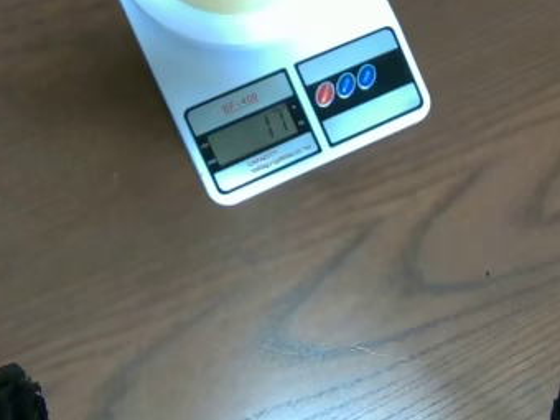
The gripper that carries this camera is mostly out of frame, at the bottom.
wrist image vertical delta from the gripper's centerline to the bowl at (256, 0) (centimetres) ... 5 up
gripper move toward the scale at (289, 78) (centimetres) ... 1 to the left / 0 up / 26 forward
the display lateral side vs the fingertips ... left
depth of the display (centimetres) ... 32
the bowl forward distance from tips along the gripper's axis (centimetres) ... 23
